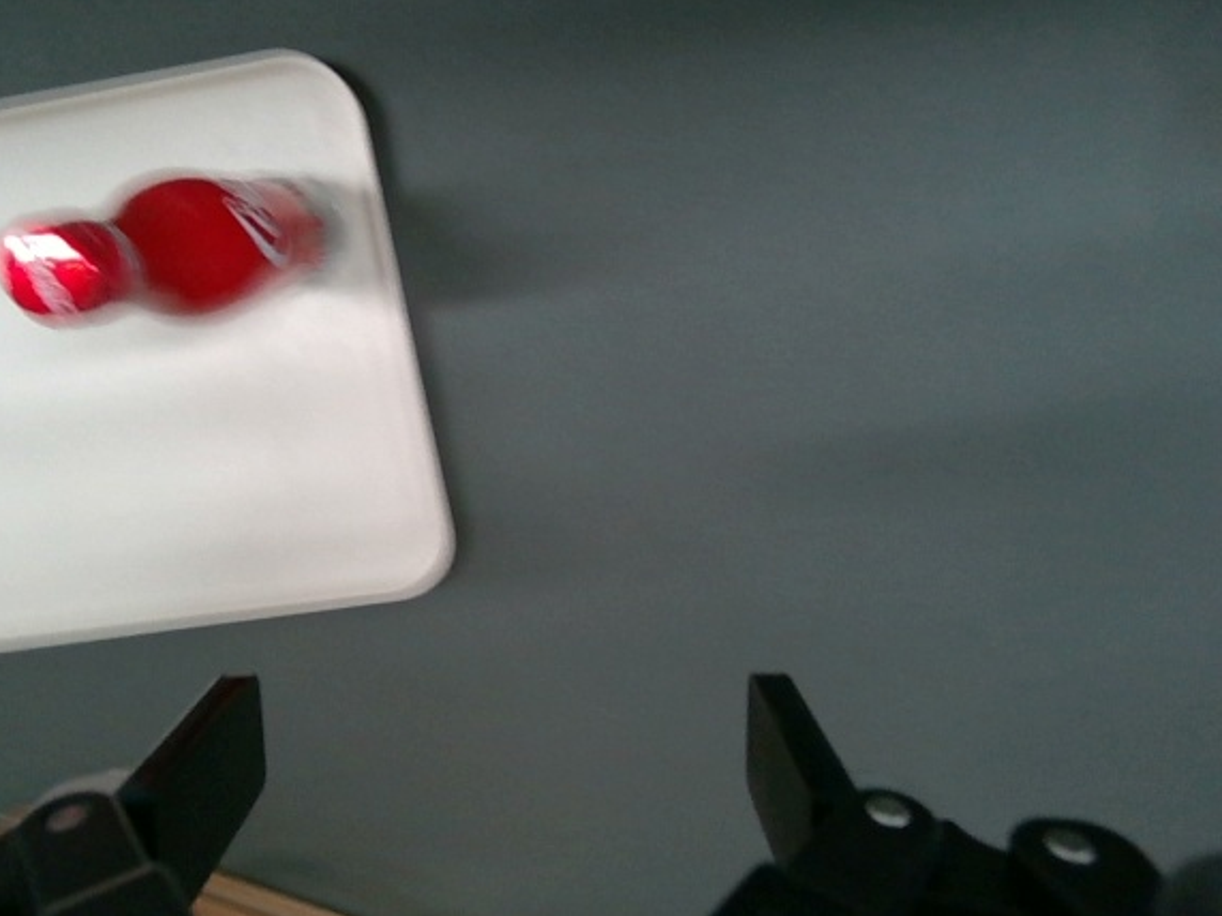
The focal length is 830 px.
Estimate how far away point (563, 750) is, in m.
0.46
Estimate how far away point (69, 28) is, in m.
0.36
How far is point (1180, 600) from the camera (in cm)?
42.7
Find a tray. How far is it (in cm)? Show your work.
Position in the image: (131, 493)
Edge pixels: (86, 87), (157, 630)
Apparent span = √((157 - 86)² + (630 - 87)²) = 548 px
True span ≈ 27.5 cm
Distance from the camera = focal length · true span / apparent span = 830 · 27.5 / 548 = 41.7 cm
